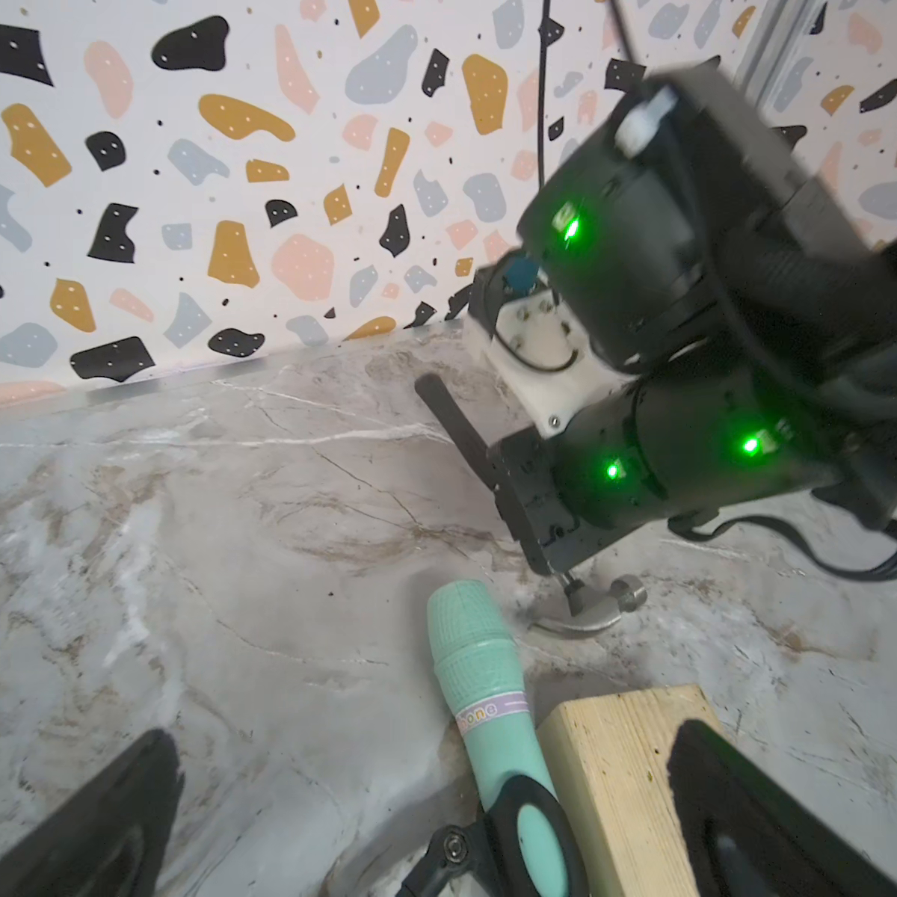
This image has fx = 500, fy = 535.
- Please estimate how far the wooden block at (608, 739) lies ahead of the gripper tips along its pointing axis. [centimetres]
- ~9.5 centimetres
- In which lateral direction, left or right, does the wooden block at (608, 739) sit relative to the gripper?
- Right
